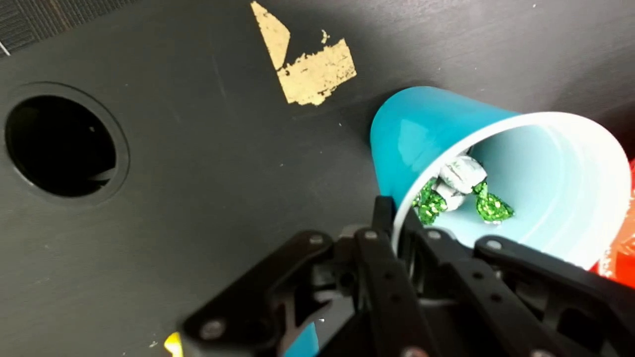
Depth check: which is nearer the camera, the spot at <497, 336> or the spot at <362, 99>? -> The spot at <497, 336>.
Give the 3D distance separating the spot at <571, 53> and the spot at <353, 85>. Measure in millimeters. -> About 145 millimeters.
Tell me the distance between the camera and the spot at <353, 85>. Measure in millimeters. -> About 246 millimeters.
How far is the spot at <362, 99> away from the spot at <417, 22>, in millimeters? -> About 59 millimeters.
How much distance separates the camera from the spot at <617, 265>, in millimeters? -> About 292 millimeters.
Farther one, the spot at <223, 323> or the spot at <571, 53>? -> The spot at <571, 53>.
